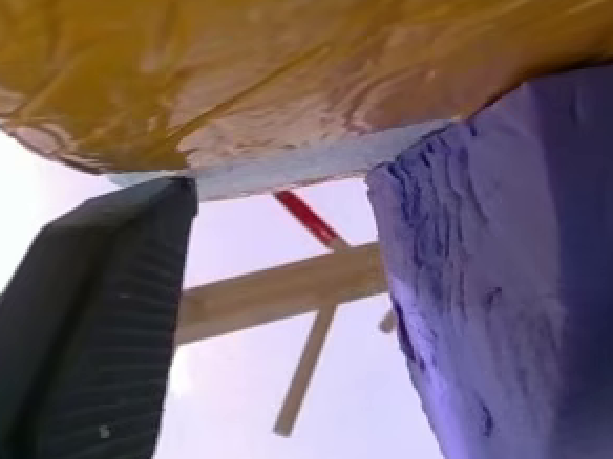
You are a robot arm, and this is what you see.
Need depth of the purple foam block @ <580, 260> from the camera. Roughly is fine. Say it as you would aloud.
Seventy-three millimetres.
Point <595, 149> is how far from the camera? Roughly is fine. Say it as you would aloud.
Sixty-nine millimetres.
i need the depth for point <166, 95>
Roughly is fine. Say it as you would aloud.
Sixty-five millimetres.
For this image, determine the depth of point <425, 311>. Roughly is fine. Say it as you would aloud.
One hundred nineteen millimetres.
